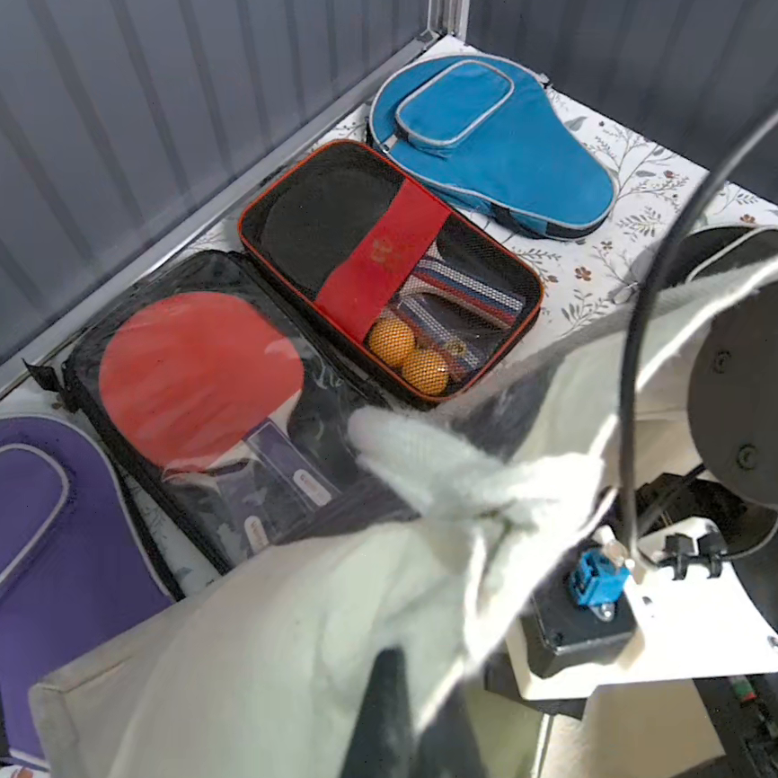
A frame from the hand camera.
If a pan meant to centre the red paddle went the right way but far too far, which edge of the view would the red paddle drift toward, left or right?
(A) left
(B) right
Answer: B
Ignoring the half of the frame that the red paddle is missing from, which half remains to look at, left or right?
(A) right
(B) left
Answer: B
